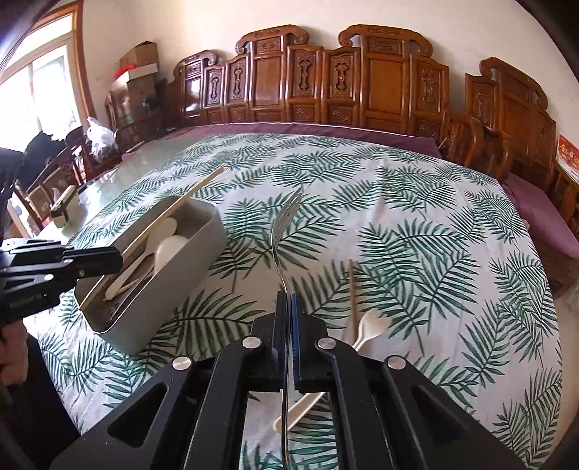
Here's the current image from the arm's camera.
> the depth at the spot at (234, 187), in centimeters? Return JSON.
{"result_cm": 39.7}
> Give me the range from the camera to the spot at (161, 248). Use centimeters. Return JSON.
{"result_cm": 25.5}
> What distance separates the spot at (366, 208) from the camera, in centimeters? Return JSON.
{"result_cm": 32.4}
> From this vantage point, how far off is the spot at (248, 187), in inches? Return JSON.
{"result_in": 15.5}
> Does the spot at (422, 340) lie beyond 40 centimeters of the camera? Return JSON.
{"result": false}
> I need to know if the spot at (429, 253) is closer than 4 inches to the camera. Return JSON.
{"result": false}
